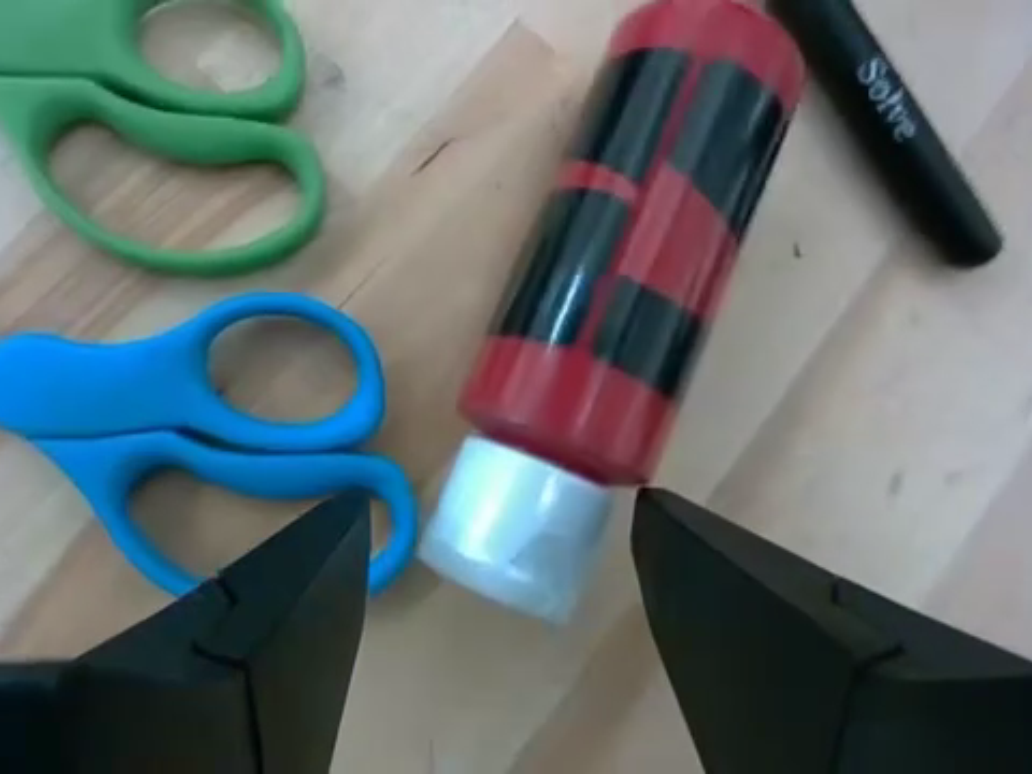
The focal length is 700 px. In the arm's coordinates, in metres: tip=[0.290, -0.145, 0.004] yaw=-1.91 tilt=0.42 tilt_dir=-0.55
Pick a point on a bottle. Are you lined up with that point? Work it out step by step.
Bottle: at (594, 342)
Going straight down, the gripper lands at: (508, 515)
Gap right in the picture: about 0.012 m
Gap up in the picture: about 0.026 m
Picture right, in the arm's axes = (cos(yaw), sin(yaw)) = (cos(-1.91), sin(-1.91)) = (-0.333, -0.943)
Picture up, in the arm's axes = (-sin(yaw), cos(yaw)) = (0.943, -0.333)
Move = gap right * picture right + gap up * picture up = 0.012 * (-0.333, -0.943) + 0.026 * (0.943, -0.333) = (0.021, -0.020) m
Goal = tip + move = (0.290, -0.145) + (0.021, -0.020) = (0.311, -0.165) m
Distance to move = sqrt(0.021^2 + (-0.020)^2) = 0.029 m
Lined up (within 0.02 m)? 0.029 >= 0.02, so no
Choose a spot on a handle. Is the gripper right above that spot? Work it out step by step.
Handle: at (63, 388)
Going straight down, the gripper lands at: (508, 515)
Gap right in the picture: about -0.075 m
Gap up in the picture: about 0.021 m
Picture right, in the arm's axes = (cos(yaw), sin(yaw)) = (cos(-1.91), sin(-1.91)) = (-0.333, -0.943)
Picture up, in the arm's axes = (-sin(yaw), cos(yaw)) = (0.943, -0.333)
Move = gap right * picture right + gap up * picture up = -0.075 * (-0.333, -0.943) + 0.021 * (0.943, -0.333) = (0.045, 0.064) m
Goal = tip + move = (0.290, -0.145) + (0.045, 0.064) = (0.335, -0.081) m
Distance to move = sqrt(0.045^2 + 0.064^2) = 0.078 m
Lined up (within 0.02 m)? 0.078 >= 0.02, so no
